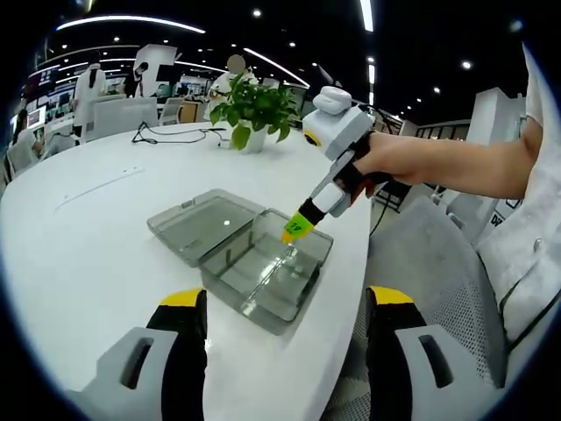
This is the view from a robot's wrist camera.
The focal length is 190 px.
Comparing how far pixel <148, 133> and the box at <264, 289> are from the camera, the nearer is the box at <264, 289>.
